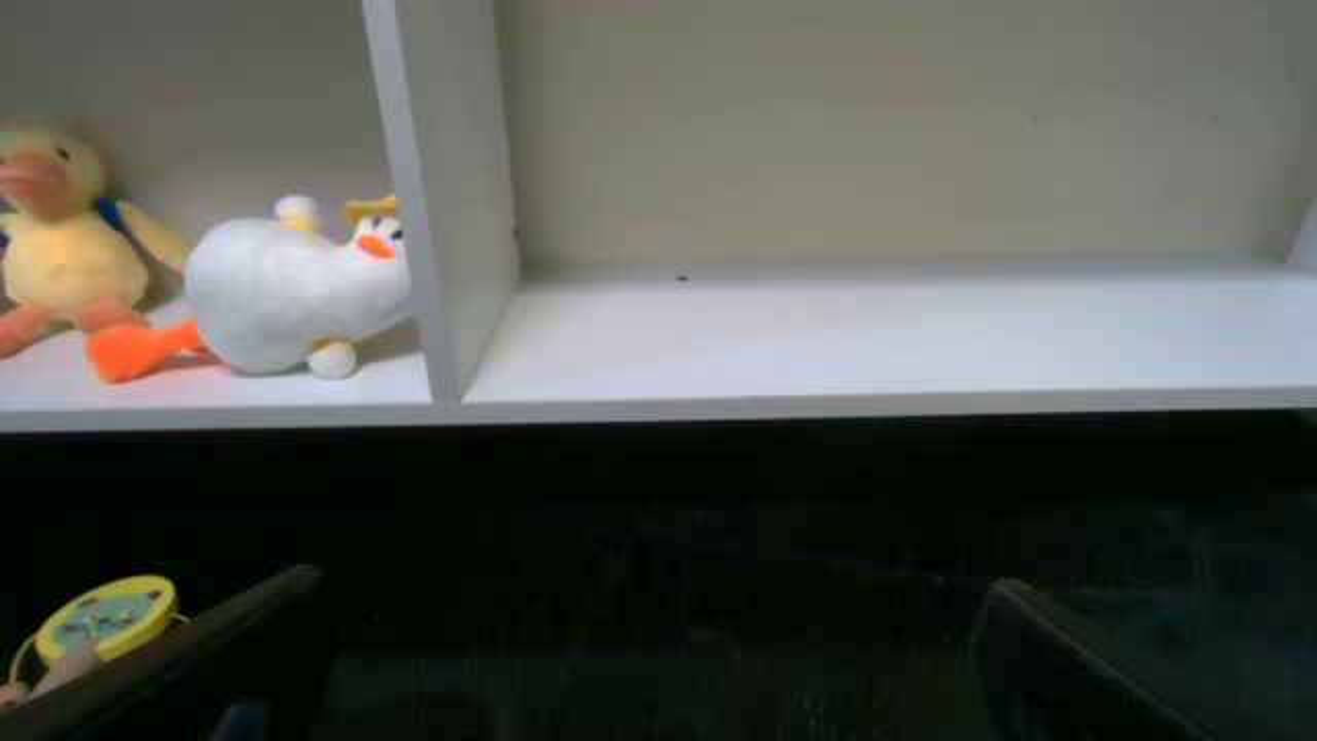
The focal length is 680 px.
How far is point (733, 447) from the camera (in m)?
0.439
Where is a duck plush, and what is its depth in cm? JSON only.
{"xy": [295, 295], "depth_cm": 31.1}
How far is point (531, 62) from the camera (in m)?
0.411
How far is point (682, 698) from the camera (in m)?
0.279
